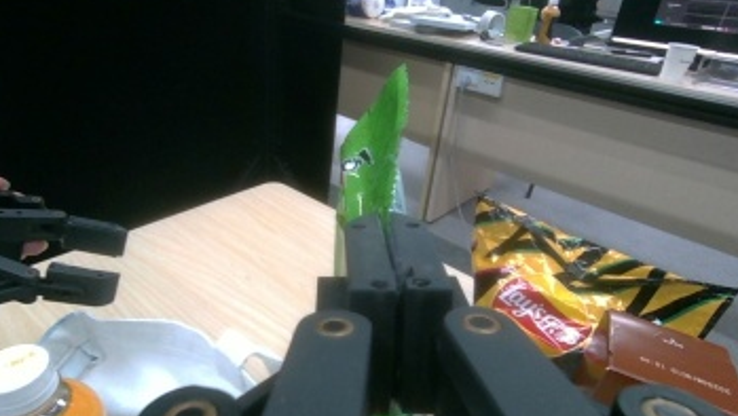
point [487, 148] distance to camera: 1.73m
camera proximity point [66, 85] vs point [250, 24]: point [66, 85]
distance from camera to point [648, 243]: 2.04m
measured depth of point [121, 341]: 0.30m
point [487, 148] → point [250, 24] length: 0.93m
range to point [307, 81]: 1.47m
distance from camera to point [51, 395]: 0.21m
